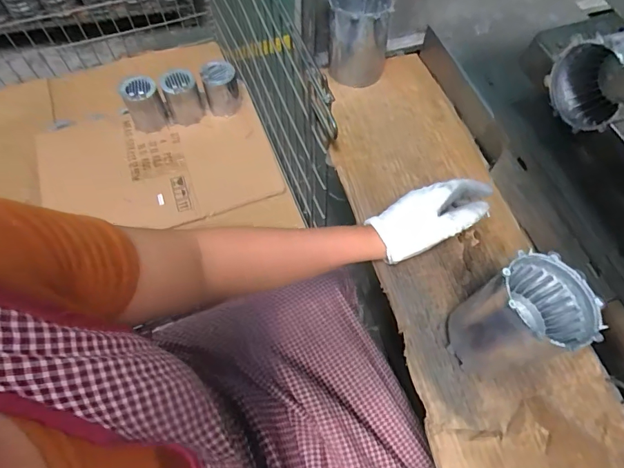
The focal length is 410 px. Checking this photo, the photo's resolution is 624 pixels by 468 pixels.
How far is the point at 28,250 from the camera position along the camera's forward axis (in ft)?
0.840

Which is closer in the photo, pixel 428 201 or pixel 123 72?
pixel 428 201

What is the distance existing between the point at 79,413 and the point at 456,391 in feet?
1.181

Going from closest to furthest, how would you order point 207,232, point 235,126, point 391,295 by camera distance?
point 207,232
point 391,295
point 235,126

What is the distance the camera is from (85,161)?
3.476 ft

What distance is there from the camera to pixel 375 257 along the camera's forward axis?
0.475 m

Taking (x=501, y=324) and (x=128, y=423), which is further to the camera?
(x=501, y=324)

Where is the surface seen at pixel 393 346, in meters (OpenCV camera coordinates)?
(0.229, 0.316, 1.157)

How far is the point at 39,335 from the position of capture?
0.792ft

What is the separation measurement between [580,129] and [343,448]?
0.480m

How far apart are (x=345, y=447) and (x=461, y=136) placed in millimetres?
463

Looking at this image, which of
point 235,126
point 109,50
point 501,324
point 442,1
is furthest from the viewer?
point 109,50

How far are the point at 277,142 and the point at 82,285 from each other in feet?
2.477

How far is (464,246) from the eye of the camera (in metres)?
0.524

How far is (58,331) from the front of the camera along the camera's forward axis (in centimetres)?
25.3

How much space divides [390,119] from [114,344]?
46.9 cm

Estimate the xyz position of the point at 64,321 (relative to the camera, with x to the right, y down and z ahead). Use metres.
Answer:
(-0.158, 0.056, 0.263)

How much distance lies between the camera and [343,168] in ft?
1.859

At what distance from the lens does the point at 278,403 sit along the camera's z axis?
552 millimetres

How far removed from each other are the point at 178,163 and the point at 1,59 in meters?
0.897

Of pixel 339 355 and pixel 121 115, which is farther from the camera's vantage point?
pixel 121 115

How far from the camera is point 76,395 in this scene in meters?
0.242

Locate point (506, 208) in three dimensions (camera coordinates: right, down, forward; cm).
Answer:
(25.6, -3.4, 54.5)
